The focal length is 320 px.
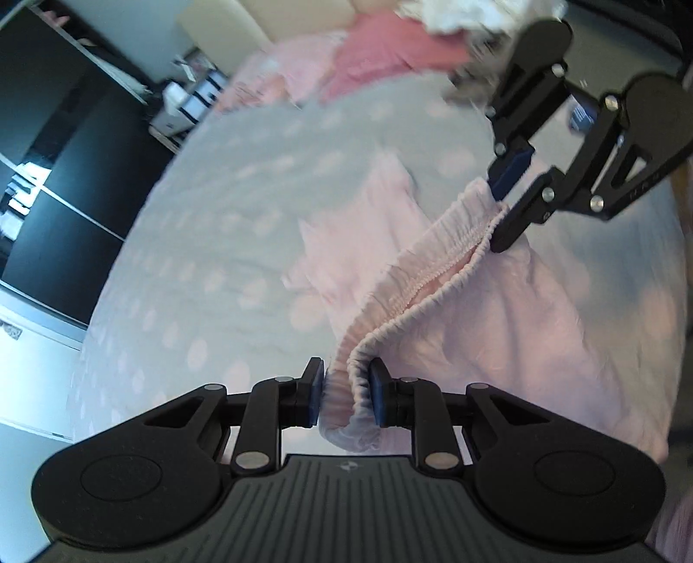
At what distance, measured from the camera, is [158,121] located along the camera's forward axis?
62.32 inches

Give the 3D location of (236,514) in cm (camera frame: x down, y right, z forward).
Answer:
(3.9, -2.0, 4.3)

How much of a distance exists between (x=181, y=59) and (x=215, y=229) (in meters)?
1.609

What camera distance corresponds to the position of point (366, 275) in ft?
1.569

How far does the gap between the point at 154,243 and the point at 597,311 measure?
1.166 meters

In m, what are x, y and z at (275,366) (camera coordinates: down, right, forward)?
(0.124, -0.118, 0.489)

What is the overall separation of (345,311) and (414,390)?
37.3 cm

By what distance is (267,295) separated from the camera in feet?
1.853

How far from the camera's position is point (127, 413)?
0.665m

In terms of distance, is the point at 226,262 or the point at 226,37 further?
the point at 226,37

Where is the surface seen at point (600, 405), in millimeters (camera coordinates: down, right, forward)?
(127, 268, 254)

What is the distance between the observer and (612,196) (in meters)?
0.096

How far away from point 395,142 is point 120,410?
962 mm

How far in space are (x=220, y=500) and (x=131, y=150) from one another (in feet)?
8.302

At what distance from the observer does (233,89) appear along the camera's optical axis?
1.100 meters

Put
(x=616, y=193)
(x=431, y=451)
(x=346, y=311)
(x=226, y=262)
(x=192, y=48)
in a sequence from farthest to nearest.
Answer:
(x=192, y=48)
(x=226, y=262)
(x=346, y=311)
(x=616, y=193)
(x=431, y=451)

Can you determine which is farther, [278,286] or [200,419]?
[278,286]

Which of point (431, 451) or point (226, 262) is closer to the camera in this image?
point (431, 451)

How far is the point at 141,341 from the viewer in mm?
746

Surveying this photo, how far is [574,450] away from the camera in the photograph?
0.053 meters

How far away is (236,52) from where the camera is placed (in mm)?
1238

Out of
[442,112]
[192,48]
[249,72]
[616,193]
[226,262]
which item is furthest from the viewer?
[192,48]

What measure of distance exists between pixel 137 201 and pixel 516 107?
2478mm
